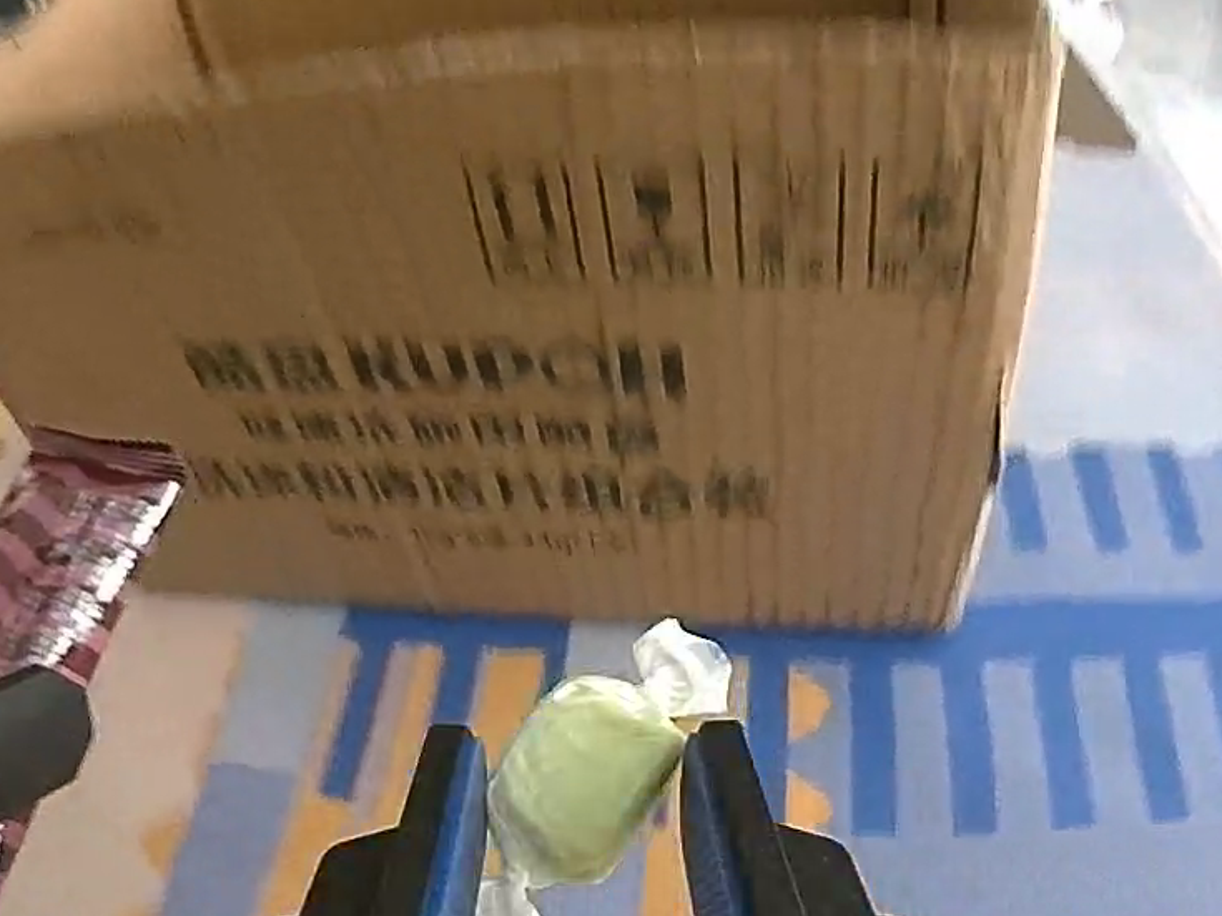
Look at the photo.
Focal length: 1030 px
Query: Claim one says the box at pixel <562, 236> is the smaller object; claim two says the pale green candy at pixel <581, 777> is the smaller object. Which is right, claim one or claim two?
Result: claim two
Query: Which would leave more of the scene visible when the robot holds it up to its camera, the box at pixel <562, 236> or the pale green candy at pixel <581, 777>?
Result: the pale green candy
